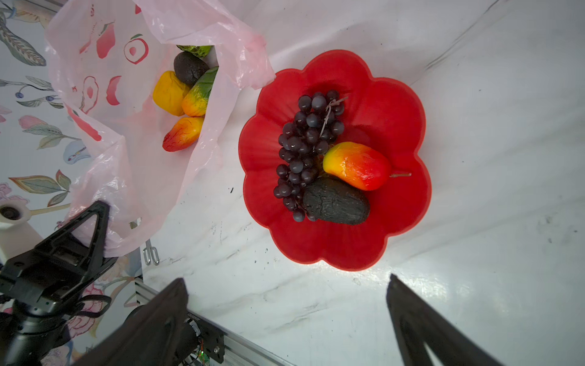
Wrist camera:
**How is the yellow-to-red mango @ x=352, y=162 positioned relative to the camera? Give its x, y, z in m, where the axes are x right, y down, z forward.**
(0.078, -0.012, 0.235)

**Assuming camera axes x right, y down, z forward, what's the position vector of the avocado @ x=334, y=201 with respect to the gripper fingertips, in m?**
(0.061, -0.019, 0.155)

